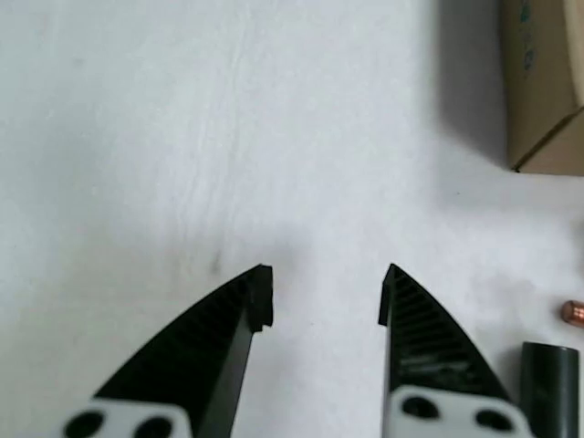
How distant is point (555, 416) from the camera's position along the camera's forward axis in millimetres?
138

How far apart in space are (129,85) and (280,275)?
0.413ft

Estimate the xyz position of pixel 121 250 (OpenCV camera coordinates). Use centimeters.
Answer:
(-7.5, 1.4, 18.3)

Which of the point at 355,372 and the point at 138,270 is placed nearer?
the point at 355,372

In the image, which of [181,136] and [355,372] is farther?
[181,136]

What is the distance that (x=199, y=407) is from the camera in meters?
0.079

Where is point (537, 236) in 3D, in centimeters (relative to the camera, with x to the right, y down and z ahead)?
(10.0, 0.7, 16.9)

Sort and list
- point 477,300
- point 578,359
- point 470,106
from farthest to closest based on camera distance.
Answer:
point 470,106, point 477,300, point 578,359

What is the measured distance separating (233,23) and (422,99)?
0.106m

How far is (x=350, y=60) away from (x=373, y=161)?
5.6 cm

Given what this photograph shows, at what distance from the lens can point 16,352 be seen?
6.83 inches

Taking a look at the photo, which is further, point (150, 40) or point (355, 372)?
point (150, 40)

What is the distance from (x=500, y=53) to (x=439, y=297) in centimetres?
12.0

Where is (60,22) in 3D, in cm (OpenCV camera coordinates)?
(-12.8, -10.9, 22.8)

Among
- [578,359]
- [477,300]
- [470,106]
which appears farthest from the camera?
[470,106]

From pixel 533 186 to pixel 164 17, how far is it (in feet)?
0.657

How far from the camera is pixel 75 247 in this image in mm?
185

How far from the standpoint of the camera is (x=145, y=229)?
0.185 metres

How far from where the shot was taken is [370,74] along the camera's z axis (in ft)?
0.655

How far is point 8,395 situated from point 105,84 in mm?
149

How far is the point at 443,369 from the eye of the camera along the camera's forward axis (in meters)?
0.087

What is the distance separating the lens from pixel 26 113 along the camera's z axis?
0.211 m

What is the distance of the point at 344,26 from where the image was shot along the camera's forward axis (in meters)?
0.210
